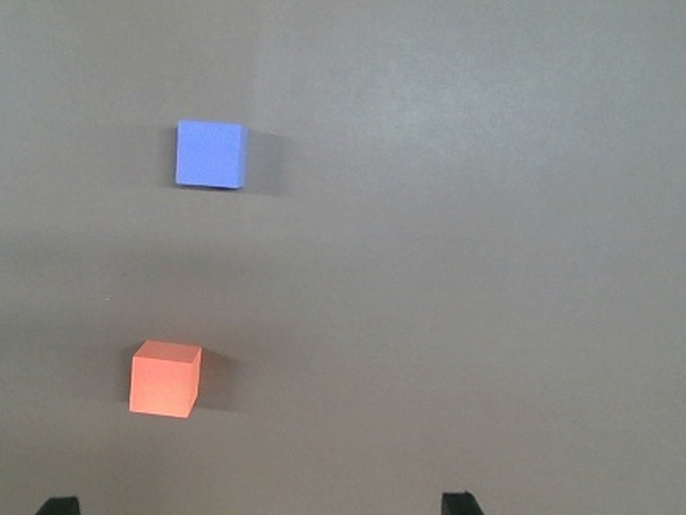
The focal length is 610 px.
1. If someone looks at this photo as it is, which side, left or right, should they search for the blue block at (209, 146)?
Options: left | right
left
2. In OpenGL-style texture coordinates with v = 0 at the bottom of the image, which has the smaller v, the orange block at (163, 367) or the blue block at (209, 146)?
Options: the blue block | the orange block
the orange block
